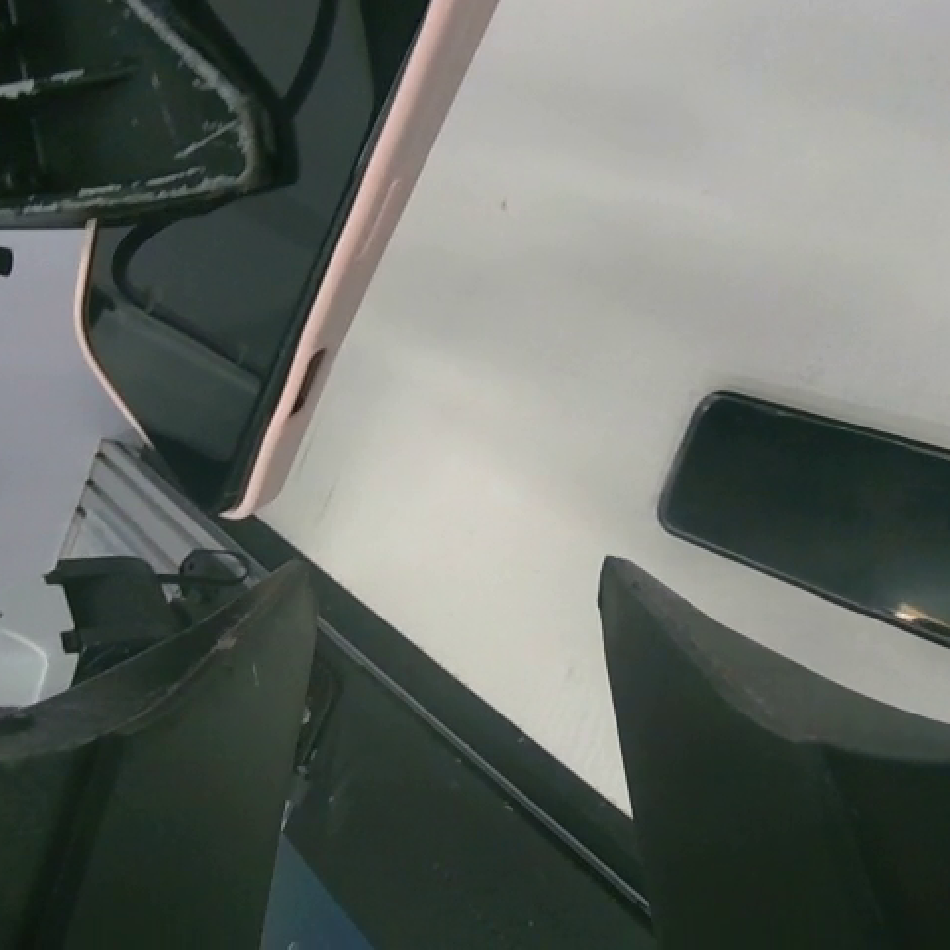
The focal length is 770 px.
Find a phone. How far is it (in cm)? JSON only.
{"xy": [857, 519], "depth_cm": 33.1}
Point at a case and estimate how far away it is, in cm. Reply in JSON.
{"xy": [353, 258], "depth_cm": 13.5}
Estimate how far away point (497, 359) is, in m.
0.476
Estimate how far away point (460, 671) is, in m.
0.457
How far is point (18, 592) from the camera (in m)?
0.435
